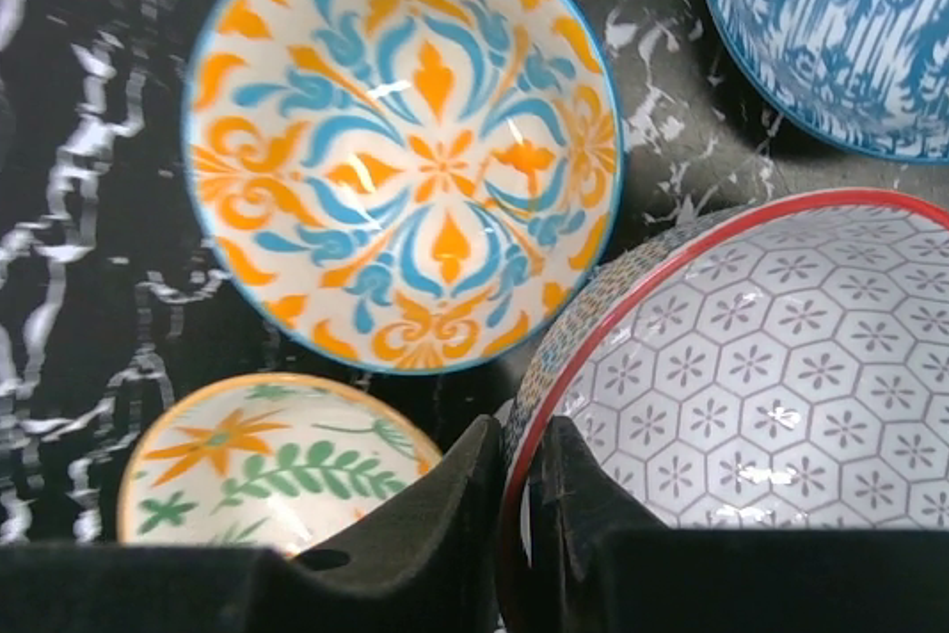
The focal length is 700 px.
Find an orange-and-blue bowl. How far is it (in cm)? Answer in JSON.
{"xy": [406, 148], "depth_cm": 23.0}
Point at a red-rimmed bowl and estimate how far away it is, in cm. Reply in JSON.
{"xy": [805, 379], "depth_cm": 15.5}
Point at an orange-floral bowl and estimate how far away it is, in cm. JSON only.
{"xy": [272, 459], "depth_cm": 26.0}
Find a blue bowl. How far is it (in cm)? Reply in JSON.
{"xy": [912, 24], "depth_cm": 20.3}
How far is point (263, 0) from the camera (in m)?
0.185
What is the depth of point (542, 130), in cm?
21.9
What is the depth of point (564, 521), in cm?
8.7
